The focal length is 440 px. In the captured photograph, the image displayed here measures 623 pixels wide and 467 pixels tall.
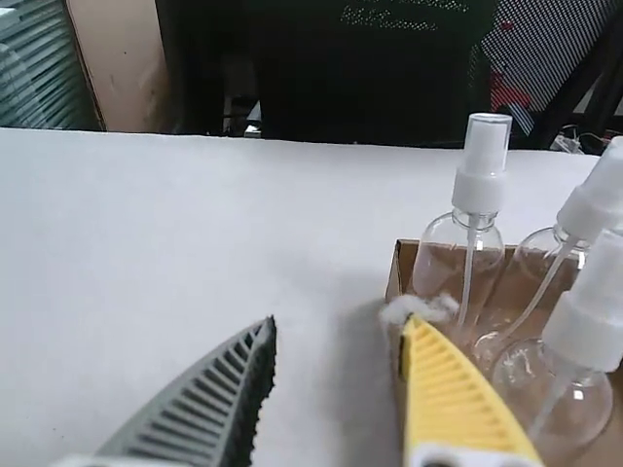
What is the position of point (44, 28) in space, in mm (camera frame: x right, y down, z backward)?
(-585, -449, -958)

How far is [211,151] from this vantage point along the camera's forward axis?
0.447 meters

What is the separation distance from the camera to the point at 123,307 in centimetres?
28.5

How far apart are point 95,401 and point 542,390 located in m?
0.215

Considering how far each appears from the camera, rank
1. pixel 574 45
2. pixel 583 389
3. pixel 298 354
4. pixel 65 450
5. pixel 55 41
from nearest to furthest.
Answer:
pixel 583 389 < pixel 65 450 < pixel 298 354 < pixel 574 45 < pixel 55 41

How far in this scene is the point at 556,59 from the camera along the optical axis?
573mm

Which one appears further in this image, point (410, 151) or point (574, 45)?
point (574, 45)

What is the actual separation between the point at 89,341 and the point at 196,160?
0.219 metres

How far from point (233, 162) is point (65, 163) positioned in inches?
6.24

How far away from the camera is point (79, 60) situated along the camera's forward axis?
1.091 meters

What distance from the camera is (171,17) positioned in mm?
1495

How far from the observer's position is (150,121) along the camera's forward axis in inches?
56.90

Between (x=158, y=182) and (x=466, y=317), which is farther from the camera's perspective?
(x=158, y=182)

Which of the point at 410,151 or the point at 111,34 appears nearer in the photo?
the point at 410,151

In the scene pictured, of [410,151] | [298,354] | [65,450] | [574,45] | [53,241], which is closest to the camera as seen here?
[65,450]

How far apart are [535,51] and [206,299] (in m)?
0.531

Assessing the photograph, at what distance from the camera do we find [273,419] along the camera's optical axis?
9.09 inches

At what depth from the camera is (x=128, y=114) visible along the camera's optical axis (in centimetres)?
131.0

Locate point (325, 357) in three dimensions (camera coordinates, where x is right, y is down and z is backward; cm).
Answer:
(0.8, 7.3, -26.1)

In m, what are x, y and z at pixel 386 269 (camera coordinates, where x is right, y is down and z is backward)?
(0.055, 0.026, -0.320)

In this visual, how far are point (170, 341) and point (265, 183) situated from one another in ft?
0.601

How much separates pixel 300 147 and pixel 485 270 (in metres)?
0.288

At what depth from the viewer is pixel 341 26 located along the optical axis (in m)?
0.551
